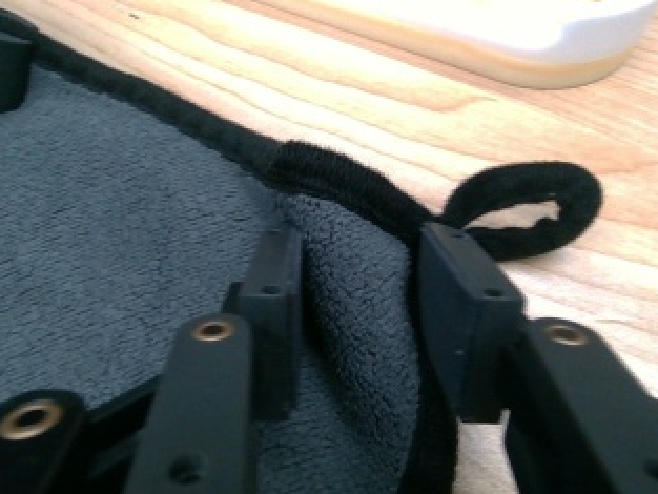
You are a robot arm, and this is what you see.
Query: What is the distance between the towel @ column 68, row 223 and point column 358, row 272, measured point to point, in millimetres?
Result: I'd say 73 mm.
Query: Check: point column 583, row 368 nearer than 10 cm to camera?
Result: yes
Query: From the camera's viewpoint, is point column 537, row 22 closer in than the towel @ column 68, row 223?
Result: no
